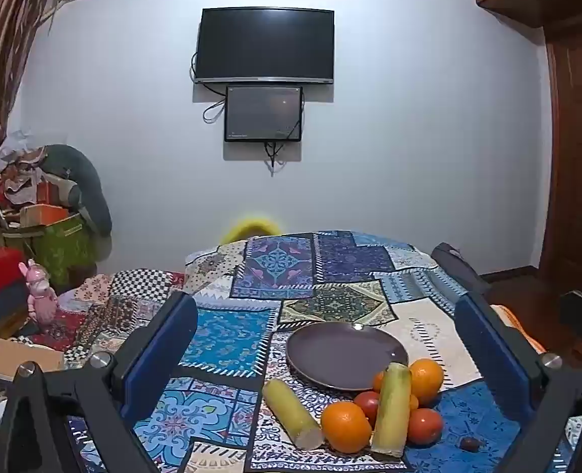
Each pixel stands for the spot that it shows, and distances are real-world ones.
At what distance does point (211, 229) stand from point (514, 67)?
229.8 centimetres

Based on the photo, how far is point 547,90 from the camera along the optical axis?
1522 millimetres

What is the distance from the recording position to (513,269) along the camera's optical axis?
1937 millimetres

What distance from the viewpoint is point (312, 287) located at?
750 mm

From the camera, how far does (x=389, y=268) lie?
0.793 meters

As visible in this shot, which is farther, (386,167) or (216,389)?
(386,167)

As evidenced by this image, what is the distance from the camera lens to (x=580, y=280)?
1.402 m

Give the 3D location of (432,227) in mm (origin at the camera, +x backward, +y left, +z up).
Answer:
(-1772, -871, 43)

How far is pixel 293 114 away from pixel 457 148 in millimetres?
1029

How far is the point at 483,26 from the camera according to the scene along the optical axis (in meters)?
1.434

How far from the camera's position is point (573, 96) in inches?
51.13

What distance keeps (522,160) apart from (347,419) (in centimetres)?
224.0

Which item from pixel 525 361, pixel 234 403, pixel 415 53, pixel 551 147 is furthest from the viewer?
pixel 551 147

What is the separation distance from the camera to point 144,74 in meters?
1.413

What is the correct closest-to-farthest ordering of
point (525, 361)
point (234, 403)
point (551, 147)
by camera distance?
point (525, 361), point (234, 403), point (551, 147)

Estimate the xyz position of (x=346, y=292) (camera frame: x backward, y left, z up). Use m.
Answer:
(-0.722, -0.129, -0.135)

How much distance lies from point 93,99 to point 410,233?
206.6 cm

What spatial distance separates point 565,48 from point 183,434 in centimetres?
274.2

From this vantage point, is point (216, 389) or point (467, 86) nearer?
point (216, 389)

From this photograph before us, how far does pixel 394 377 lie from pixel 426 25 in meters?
1.944

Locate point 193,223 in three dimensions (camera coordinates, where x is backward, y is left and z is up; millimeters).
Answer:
(-1645, 536, 65)

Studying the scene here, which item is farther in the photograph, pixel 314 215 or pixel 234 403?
pixel 314 215

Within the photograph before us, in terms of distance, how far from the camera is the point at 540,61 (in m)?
1.502
